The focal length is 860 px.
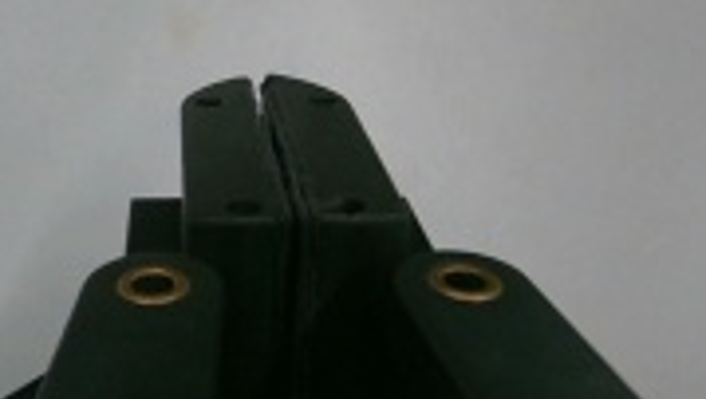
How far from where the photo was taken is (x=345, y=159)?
0.302 ft

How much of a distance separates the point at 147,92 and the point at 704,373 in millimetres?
113

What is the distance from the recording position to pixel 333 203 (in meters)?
0.084

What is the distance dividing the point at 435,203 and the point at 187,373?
0.106 metres

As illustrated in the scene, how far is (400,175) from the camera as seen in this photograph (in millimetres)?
167

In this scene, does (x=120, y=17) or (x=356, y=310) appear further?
(x=120, y=17)

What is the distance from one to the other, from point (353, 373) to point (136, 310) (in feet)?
0.079

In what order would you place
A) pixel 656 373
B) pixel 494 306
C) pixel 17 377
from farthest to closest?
pixel 656 373, pixel 17 377, pixel 494 306

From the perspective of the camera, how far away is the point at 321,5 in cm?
18.2

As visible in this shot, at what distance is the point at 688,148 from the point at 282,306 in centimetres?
13.2

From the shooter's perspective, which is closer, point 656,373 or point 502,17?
point 656,373

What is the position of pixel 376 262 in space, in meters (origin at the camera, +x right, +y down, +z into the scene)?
(0.002, 0.006, 0.083)

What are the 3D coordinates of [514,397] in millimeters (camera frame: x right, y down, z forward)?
(11, 14, 65)

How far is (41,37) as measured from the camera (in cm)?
15.9

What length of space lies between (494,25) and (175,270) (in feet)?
0.433

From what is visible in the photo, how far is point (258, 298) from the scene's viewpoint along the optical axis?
82 mm

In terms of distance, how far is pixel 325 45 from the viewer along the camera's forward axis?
177mm

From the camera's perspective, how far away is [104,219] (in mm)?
145

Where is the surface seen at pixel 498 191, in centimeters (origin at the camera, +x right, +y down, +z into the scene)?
(2.7, -0.2, 17.2)

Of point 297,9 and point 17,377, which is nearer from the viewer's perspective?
point 17,377

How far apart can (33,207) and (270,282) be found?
0.253ft

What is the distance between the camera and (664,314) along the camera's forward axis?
0.555 ft

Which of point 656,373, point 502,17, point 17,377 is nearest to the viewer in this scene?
point 17,377
